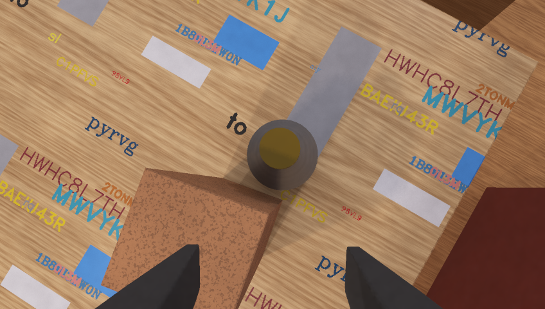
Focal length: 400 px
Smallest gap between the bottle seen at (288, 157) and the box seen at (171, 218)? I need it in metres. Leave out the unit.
0.011
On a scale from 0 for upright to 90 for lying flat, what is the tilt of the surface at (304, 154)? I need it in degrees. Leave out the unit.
25
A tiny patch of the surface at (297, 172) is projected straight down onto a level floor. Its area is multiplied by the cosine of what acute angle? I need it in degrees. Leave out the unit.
65
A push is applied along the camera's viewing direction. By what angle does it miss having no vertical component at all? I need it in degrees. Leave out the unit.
84
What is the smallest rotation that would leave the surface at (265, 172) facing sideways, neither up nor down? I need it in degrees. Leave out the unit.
25
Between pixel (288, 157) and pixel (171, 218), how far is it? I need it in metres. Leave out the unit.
0.098
